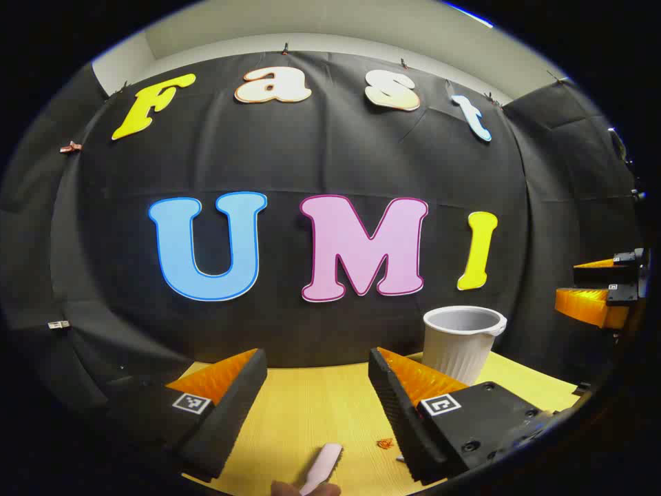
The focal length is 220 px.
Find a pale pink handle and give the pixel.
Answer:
[322, 468]

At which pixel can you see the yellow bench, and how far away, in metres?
(301, 406), 0.401 metres

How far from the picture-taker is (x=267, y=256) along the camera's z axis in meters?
0.504

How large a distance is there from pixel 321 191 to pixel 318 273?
0.746 ft

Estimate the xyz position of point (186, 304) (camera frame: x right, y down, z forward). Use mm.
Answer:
(-376, 169, 471)

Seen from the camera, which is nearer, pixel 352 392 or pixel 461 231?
pixel 352 392

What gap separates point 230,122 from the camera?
480mm

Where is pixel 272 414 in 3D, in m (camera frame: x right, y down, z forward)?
(-0.126, 0.441, 0.361)

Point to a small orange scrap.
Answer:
(385, 443)

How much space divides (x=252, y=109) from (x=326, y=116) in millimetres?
219

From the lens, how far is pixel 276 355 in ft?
1.794

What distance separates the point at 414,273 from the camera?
576 mm

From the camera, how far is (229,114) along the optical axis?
1.574 feet

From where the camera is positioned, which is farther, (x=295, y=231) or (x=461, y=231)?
(x=461, y=231)

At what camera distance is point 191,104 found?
0.447m

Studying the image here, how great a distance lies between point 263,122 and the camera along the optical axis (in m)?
0.497

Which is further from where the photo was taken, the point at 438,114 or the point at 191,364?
the point at 438,114

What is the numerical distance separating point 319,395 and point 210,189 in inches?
25.95

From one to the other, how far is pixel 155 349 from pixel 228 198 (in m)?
0.573

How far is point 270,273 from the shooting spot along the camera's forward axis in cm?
50.9
